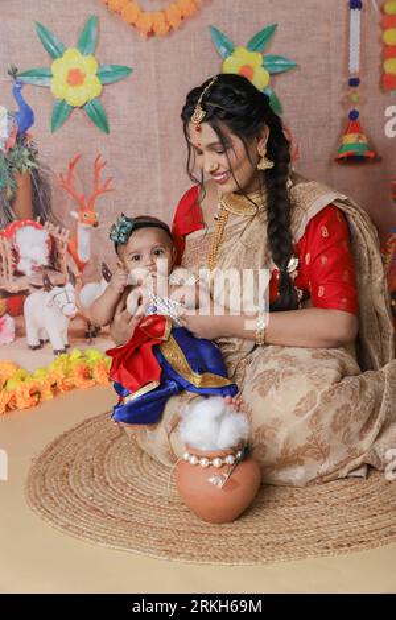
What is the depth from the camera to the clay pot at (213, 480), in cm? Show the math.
Opposite edges: (175, 484), (260, 484)
Real span parallel to the image plane ≈ 26.3 cm
Span in pixels = 260 − 175 = 85 px
Focal length ≈ 770 px
Distance from the camera = focal length × real span ÷ span in pixels = 770 × 26.3 ÷ 85 = 238.2 cm
